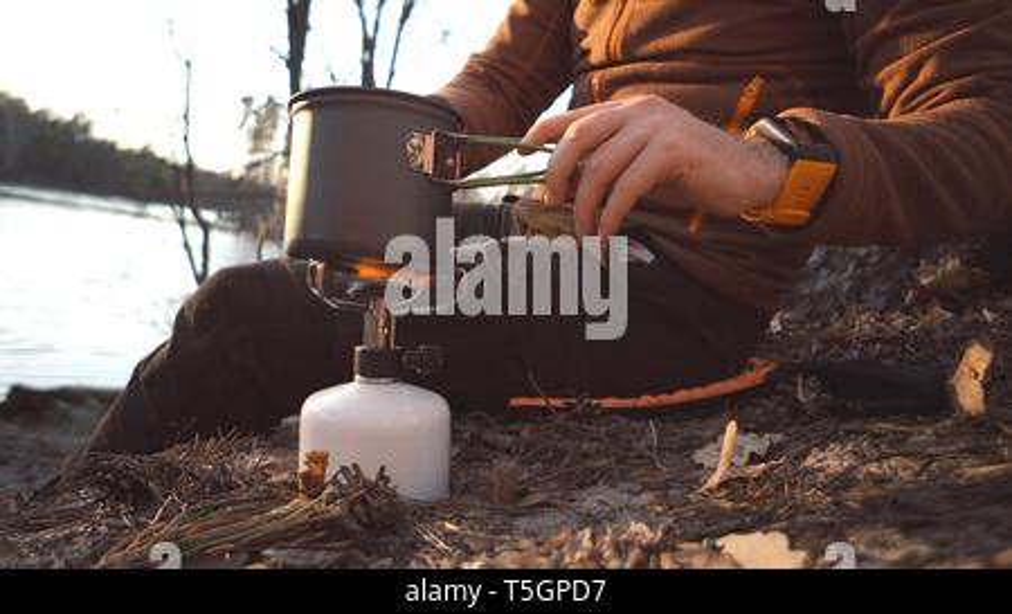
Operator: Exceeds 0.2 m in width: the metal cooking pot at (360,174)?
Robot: no
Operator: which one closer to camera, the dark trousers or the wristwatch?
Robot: wristwatch
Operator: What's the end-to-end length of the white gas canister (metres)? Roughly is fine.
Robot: 0.11
